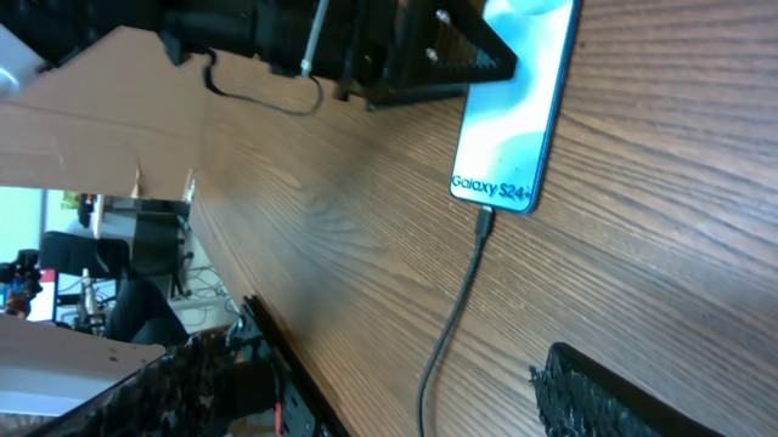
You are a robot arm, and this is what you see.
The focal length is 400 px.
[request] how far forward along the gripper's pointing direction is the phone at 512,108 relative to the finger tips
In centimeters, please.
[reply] 21.5 centimeters
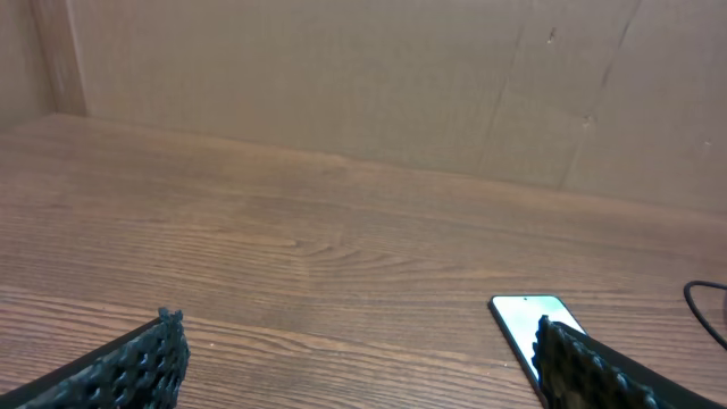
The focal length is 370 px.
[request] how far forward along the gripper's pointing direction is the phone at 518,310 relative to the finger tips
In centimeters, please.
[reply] 19.4 centimeters
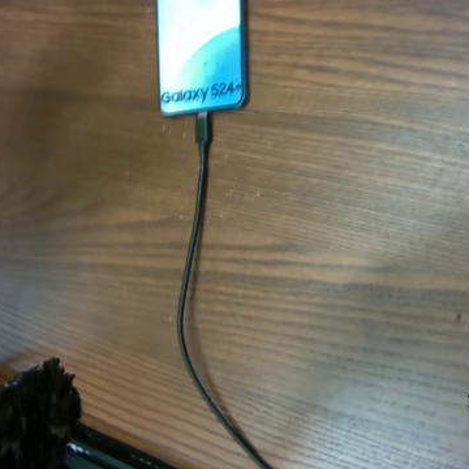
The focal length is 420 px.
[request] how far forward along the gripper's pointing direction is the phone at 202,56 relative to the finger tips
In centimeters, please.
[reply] 26.7 centimeters
